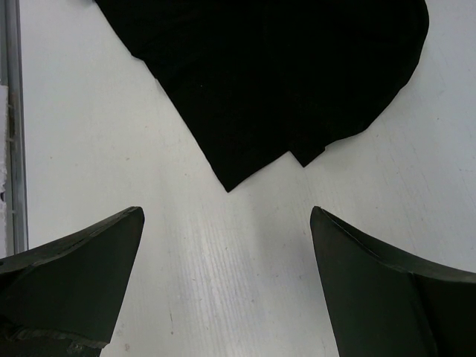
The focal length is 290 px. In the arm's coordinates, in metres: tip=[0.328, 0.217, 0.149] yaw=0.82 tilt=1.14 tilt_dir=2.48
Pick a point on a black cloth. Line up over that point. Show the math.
Black cloth: pixel (266, 79)
Going straight down, the gripper lands at: (256, 234)
Offset right in the picture: about 0.014 m
Offset up in the picture: about 0.151 m
Picture right, in the arm's axes = (cos(yaw), sin(yaw)) = (cos(0.82), sin(0.82)) = (0.682, 0.731)
Picture up, in the arm's axes = (-sin(yaw), cos(yaw)) = (-0.731, 0.682)
Move = offset right * picture right + offset up * picture up = 0.014 * (0.682, 0.731) + 0.151 * (-0.731, 0.682) = (-0.101, 0.113) m
New position = tip + move = (0.328, 0.217) + (-0.101, 0.113) = (0.227, 0.330) m
Length of the move = sqrt((-0.101)^2 + 0.113^2) = 0.152 m
Lined up before the move (within 0.02 m)? 0.152 >= 0.02, so no
